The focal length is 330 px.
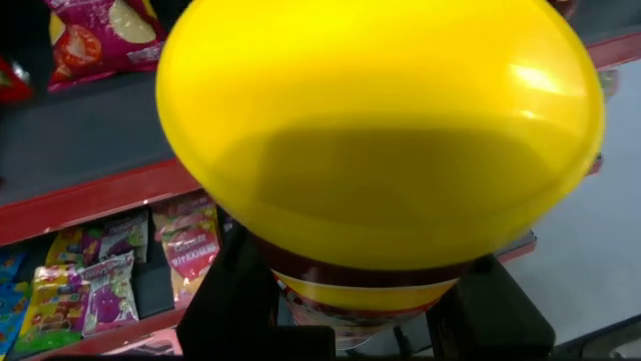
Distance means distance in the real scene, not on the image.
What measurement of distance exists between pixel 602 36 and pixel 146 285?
86.6cm

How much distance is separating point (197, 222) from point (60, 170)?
0.392 meters

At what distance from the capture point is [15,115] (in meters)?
0.385

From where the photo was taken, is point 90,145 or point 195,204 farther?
point 195,204

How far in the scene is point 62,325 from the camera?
0.653 m

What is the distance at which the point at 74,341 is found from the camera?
63.6 cm

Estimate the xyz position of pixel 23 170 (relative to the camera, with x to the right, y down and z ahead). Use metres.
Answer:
(-0.314, -0.021, 0.331)

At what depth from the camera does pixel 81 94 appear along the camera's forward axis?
1.312 ft

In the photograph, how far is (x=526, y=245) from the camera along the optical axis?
108.8 centimetres

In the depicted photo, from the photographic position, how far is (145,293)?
66.4 cm

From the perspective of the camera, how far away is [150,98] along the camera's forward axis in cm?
38.6

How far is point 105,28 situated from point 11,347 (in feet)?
2.231

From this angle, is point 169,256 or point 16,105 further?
point 169,256

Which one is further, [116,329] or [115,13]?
[116,329]

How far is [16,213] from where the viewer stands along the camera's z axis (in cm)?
31.3

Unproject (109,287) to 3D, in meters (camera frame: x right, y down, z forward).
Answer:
(-0.435, 0.197, 0.648)

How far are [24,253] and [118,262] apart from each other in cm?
27.1
